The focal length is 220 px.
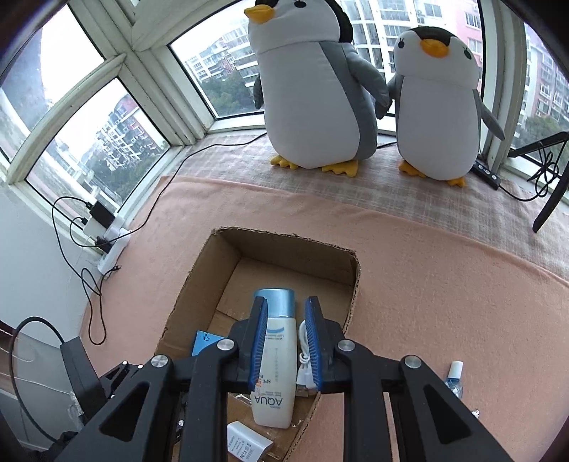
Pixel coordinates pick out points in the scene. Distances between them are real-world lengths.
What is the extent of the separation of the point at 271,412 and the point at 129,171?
0.64 meters

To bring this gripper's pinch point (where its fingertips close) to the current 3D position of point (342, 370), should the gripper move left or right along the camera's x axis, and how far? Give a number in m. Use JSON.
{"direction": "right", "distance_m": 0.018}

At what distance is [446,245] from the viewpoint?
20.6 centimetres

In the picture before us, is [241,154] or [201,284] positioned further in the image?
[241,154]

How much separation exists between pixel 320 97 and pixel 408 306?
26.2 centimetres

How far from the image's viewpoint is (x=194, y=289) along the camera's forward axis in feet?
0.76

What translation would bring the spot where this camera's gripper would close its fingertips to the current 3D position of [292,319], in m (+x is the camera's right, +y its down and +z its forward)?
(0.005, 0.032, 0.070)

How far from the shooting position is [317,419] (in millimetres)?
166

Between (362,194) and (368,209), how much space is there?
3.1cm

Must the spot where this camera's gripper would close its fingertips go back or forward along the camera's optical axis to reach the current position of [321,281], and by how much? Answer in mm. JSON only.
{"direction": "forward", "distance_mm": 104}

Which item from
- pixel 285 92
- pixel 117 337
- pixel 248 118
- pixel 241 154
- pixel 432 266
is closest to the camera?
pixel 432 266

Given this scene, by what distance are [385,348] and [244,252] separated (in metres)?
0.20

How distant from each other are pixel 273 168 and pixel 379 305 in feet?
0.92

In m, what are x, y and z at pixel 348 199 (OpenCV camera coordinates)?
(0.085, -0.064, 0.284)

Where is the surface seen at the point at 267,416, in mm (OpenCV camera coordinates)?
(-17, 160, 161)

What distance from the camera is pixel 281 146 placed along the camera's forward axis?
321mm

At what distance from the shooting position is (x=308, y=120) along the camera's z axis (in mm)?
257

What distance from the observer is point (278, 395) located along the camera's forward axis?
0.546 ft

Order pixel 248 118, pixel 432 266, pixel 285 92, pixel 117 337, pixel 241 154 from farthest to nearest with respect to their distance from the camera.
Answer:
pixel 248 118
pixel 241 154
pixel 117 337
pixel 285 92
pixel 432 266

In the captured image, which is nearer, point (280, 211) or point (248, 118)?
point (280, 211)

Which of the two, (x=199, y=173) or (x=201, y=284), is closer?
(x=201, y=284)

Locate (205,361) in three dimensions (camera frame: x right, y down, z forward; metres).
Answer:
(-0.028, 0.040, 0.066)

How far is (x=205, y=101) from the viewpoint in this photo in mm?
479

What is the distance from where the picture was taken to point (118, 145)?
1.370 ft

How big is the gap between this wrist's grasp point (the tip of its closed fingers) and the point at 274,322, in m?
0.07

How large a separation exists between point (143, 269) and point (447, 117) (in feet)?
1.74

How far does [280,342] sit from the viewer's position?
0.19m
